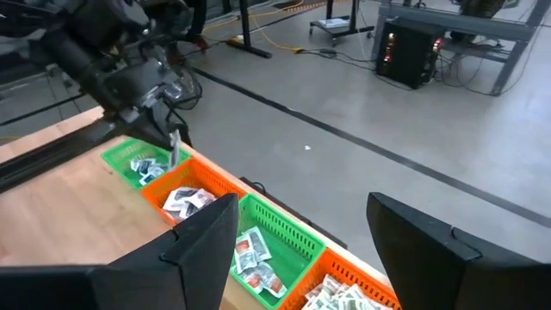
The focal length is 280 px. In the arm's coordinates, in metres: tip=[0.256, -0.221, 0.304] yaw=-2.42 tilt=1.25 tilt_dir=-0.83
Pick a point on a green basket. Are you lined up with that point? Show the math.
Green basket: at (295, 248)
Spot straight below the gripper: below the image
Offset right in the image ≈ -0.007 m
Offset up in the image ≈ 0.167 m
Image right, in the arm's axes = (cos(yaw), sin(yaw)) = (cos(-2.42), sin(-2.42)) = (-0.751, -0.661)
Image up, in the arm's axes = (-sin(yaw), cos(yaw)) = (0.661, -0.751)
Move = offset right * image right + offset up * image up = -0.007 * (-0.751, -0.661) + 0.167 * (0.661, -0.751) = (0.116, -0.121) m
Target = tip + move = (0.256, -0.221) + (0.116, -0.121) = (0.372, -0.342) m
Length of the move = sqrt(0.116^2 + (-0.121)^2) = 0.168 m
Lined up (within 0.02 m)? 0.168 >= 0.02, so no
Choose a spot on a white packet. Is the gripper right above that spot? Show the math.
White packet: at (244, 251)
Spot straight below the gripper: below the image
Offset right in the image ≈ -0.087 m
Offset up in the image ≈ 0.166 m
Image right, in the arm's axes = (cos(yaw), sin(yaw)) = (cos(-2.42), sin(-2.42)) = (-0.751, -0.661)
Image up, in the arm's axes = (-sin(yaw), cos(yaw)) = (0.661, -0.751)
Move = offset right * image right + offset up * image up = -0.087 * (-0.751, -0.661) + 0.166 * (0.661, -0.751) = (0.175, -0.067) m
Target = tip + move = (0.256, -0.221) + (0.175, -0.067) = (0.431, -0.288) m
Length of the move = sqrt(0.175^2 + (-0.067)^2) = 0.187 m
Lined up (within 0.02 m)? 0.187 >= 0.02, so no
